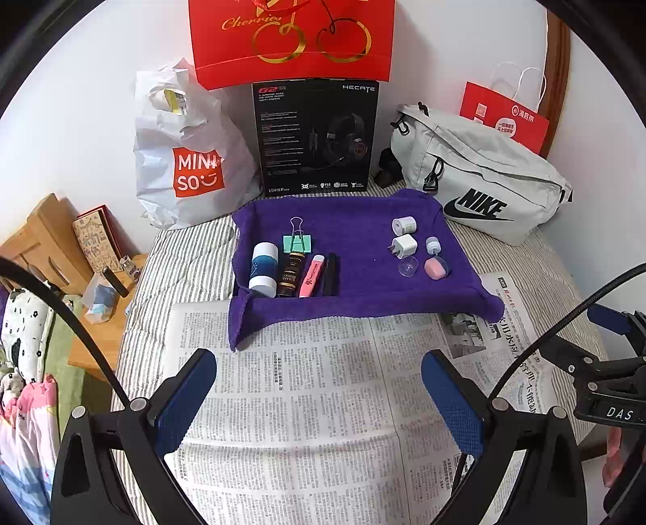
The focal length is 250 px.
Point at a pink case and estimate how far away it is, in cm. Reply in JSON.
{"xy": [436, 267], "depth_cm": 33.1}
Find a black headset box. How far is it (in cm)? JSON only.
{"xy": [315, 137], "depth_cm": 38.2}
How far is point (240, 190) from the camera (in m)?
0.414
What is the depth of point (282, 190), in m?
0.465
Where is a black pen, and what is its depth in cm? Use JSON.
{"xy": [330, 275], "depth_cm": 32.2}
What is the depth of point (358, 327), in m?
0.301
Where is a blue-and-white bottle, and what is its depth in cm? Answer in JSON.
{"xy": [263, 268], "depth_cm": 31.0}
